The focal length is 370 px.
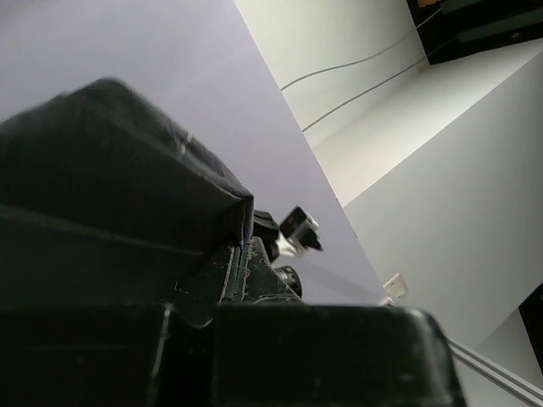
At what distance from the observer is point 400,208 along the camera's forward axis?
1.12m

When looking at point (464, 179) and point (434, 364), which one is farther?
point (464, 179)

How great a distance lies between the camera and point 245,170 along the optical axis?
82.7 centimetres

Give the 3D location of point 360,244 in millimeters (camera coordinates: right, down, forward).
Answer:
(236, 108, 990)

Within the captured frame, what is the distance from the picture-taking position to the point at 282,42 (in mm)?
1467

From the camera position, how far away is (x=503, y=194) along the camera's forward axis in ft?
4.25

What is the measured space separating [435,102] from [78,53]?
118.0cm

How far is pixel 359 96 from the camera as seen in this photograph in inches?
64.53

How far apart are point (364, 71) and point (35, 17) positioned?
132.2cm

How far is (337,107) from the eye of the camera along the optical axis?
160.5 cm

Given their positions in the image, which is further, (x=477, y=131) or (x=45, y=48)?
(x=477, y=131)

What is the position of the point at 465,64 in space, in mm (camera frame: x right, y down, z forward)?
(798, -570, 1523)

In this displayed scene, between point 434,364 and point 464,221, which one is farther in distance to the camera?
point 464,221

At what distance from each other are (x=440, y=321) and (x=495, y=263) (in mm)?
304

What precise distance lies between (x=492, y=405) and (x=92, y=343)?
239.2 cm

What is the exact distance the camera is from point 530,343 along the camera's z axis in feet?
7.95

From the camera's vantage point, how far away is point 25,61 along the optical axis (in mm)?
627

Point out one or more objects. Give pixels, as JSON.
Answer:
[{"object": "dark cloth", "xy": [106, 189]}]
